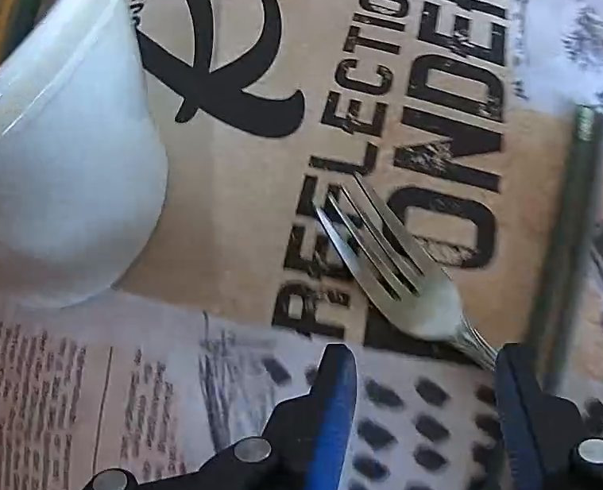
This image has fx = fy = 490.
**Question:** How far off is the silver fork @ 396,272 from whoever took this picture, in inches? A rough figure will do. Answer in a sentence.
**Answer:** The range from the camera to the silver fork @ 396,272 is 6 inches.

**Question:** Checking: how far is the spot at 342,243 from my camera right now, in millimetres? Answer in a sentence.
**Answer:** From where the picture was taken, the spot at 342,243 is about 156 millimetres away.

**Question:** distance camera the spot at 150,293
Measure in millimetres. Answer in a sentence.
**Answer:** Measured from the camera, the spot at 150,293 is 149 millimetres away.

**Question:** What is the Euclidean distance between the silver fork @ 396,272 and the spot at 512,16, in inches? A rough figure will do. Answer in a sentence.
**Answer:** The distance from the silver fork @ 396,272 to the spot at 512,16 is 6 inches.

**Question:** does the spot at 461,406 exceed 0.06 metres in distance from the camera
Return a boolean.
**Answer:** True

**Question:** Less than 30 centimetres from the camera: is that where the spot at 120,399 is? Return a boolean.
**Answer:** True

